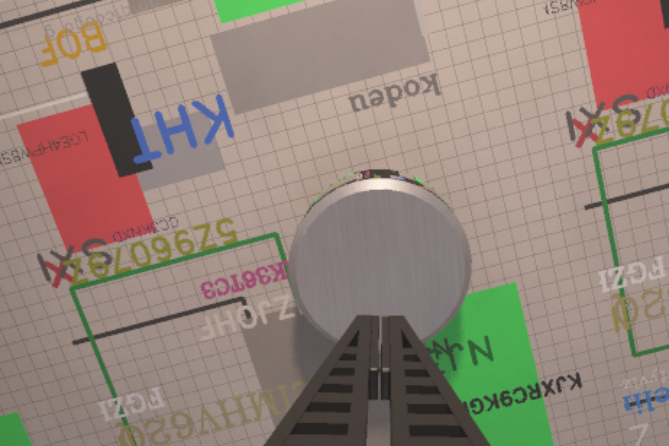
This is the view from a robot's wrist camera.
Relative to where the gripper currently aims, the point at x=387, y=404 lies 0in right and 4in down.
The point at x=500, y=222 lies roughly 5in from the fingertips.
Ignoring sideways offset, the can is ahead of the fingertips along the tool axis by 3in.
The distance from the camera to the point at x=387, y=404 is 10in.
